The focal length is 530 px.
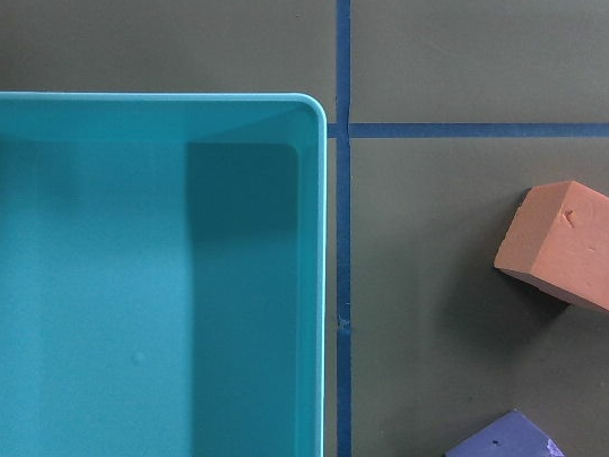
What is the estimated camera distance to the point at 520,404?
376 mm

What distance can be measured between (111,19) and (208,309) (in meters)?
0.211

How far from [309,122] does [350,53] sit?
103mm

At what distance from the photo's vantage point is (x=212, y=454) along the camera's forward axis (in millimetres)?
366

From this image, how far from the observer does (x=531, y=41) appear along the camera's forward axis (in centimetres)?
37.0

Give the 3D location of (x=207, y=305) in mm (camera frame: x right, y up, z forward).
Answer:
(-68, -54, 364)

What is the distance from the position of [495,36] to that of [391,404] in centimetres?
26.7

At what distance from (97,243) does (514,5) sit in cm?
33.3

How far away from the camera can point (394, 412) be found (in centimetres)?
37.3

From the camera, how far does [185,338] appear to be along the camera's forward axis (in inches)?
14.31

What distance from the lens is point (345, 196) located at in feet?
1.207

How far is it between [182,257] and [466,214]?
0.656 ft

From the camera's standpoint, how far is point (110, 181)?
0.359 meters

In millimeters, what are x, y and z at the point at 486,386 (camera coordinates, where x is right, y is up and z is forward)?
(128, -111, 375)

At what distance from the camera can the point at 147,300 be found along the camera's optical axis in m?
0.362

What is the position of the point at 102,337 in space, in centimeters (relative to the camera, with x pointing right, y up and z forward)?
(-14.0, -7.6, 36.1)

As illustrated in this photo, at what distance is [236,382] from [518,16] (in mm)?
322

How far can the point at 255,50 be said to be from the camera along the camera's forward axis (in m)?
0.362
